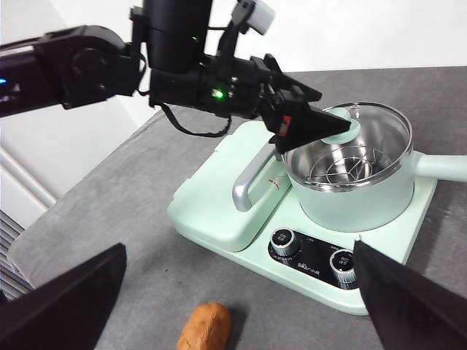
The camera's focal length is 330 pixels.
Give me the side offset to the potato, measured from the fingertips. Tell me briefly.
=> Approximately 0.039 meters to the left.
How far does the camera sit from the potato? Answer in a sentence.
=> That's 0.408 meters.
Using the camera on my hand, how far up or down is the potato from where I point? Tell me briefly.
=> Should be 0.251 meters down.
